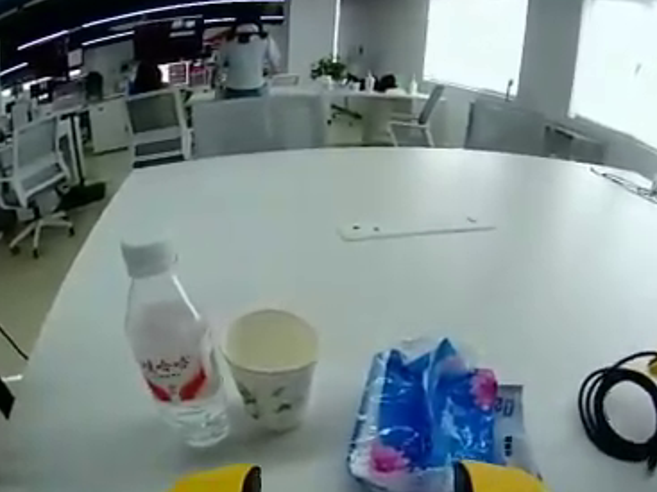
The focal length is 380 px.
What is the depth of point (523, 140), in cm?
207.0
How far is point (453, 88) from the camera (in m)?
3.576
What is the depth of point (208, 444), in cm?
27.3
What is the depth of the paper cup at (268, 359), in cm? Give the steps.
True span ≈ 8.9 cm
Edge pixels: (256, 419), (279, 309)
Apparent span = √((279 - 256)² + (419 - 309)²) = 112 px
Distance = focal length × true span / apparent span = 380 × 8.9 / 112 = 30.2 cm
